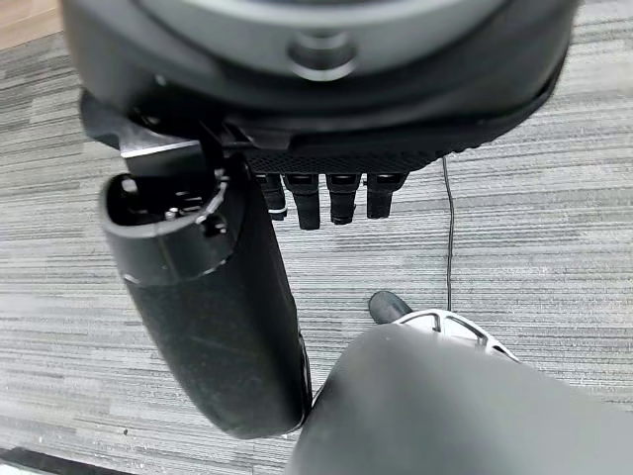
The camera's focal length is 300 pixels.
What depth does the camera see the point at <297, 410> at? Use cm. Tell me briefly.
The camera is 9.6 centimeters from the point at <297, 410>.
How far away from the viewer does the point at <433, 223> sit? Use cm. Tell me briefly.
59.0 centimeters.
closer to camera: the point at <507, 438> or the point at <262, 409>? Tell me briefly.
It looks like the point at <507, 438> is nearer.
checking depth order, the point at <55, 166> or the point at <560, 282> nearer the camera? Tell me briefly.
The point at <560, 282> is closer.
Need depth of the point at <400, 245> from the camera. Use cm. Tell me briefly.
The depth is 60.0 centimeters.
Estimate, in the real 3D scene, the distance from the point at <400, 245> to the point at <262, 409>. Use cm. Tell me briefly.
Close to 54.7 centimeters.
